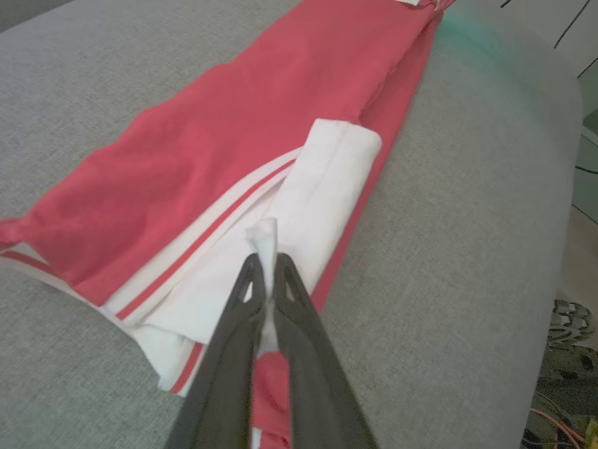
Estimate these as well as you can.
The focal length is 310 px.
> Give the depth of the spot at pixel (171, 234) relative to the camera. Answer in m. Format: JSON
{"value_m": 0.155}
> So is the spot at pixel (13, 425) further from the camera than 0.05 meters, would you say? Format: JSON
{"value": true}
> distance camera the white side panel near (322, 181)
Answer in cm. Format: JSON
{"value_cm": 16.1}
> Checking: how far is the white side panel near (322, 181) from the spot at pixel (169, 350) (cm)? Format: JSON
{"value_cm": 11.1}
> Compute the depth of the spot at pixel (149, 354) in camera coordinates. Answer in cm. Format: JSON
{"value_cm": 13.1}
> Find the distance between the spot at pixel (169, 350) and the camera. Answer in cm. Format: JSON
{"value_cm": 13.1}
